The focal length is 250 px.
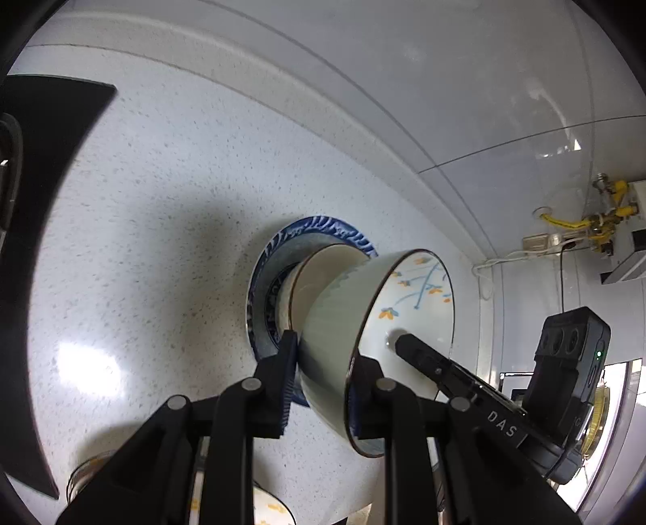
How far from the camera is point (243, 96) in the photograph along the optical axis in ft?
0.78

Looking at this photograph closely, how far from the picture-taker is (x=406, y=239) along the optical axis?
0.42 meters

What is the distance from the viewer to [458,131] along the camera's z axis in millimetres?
262

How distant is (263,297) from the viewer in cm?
18.5

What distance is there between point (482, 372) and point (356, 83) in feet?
2.90

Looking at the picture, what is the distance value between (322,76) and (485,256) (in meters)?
0.72

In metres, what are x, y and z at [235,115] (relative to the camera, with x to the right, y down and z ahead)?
(-0.097, -0.178, 0.229)

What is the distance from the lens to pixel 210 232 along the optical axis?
207 millimetres

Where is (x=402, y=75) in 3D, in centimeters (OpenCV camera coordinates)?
(9.2, -22.0, 20.0)

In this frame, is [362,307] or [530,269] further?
[530,269]

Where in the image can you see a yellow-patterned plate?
[270, 509]

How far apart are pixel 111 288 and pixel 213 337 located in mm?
99

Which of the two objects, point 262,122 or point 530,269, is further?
point 530,269

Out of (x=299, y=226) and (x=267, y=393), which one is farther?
(x=299, y=226)

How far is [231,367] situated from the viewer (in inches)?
7.97

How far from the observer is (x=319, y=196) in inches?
11.73

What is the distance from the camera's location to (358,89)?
0.766 feet

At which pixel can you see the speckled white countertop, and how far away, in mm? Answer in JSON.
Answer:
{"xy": [161, 201], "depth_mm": 177}

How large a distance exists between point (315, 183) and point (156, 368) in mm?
267

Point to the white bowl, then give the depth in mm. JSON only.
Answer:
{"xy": [318, 275], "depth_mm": 168}
